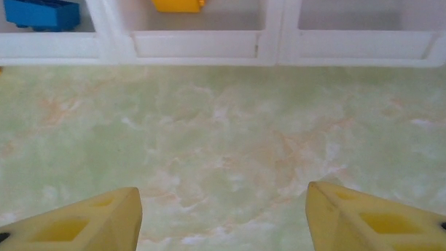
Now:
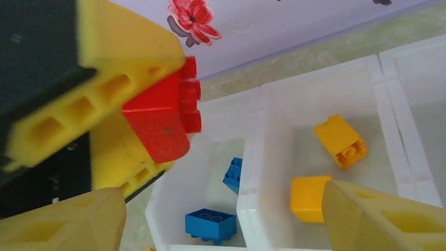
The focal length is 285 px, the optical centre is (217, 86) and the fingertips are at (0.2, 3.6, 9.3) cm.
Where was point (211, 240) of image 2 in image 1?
[47, 29]
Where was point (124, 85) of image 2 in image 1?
out of view
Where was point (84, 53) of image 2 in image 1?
out of view
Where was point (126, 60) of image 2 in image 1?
out of view
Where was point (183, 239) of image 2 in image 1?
[4, 28]
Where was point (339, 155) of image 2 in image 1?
out of view
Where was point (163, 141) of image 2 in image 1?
out of view
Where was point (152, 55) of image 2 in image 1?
out of view
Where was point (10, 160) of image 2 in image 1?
out of view
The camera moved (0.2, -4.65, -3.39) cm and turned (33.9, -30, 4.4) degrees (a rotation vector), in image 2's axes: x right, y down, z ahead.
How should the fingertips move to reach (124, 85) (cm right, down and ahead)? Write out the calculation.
In image 1: out of view, so can't triangulate
Estimated depth ≈ 9.4 cm
Right of the camera = (x − centre x) × depth / focal length = (124 − 217) × 9.4 / 285 = -3.1 cm
Down from the camera = (y − centre y) × depth / focal length = (85 − 86) × 9.4 / 285 = 0.0 cm
Offset = (right, down, depth) − fingertips = (-3.1, 0.0, 9.4) − (0.2, 3.6, 9.3) = (-3.3, -3.6, 0.1) cm
Between the fingers? no
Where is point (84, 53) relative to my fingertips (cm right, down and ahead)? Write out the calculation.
In image 1: out of view, so can't triangulate
Estimated depth ≈ 7.8 cm
Right of the camera = (x − centre x) × depth / focal length = (84 − 217) × 7.8 / 285 = -3.6 cm
Down from the camera = (y − centre y) × depth / focal length = (53 − 86) × 7.8 / 285 = -0.9 cm
Offset = (right, down, depth) − fingertips = (-3.6, -0.9, 7.8) − (0.2, 3.6, 9.3) = (-3.8, -4.5, -1.5) cm
Between the fingers? no
